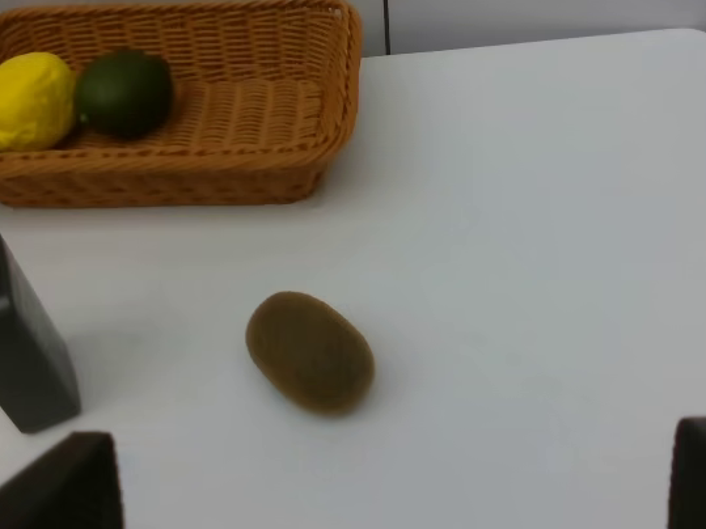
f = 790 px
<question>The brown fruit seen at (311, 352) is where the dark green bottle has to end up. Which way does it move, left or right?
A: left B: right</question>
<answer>B</answer>
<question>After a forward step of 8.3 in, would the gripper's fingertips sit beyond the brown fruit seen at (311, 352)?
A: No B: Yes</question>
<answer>A</answer>
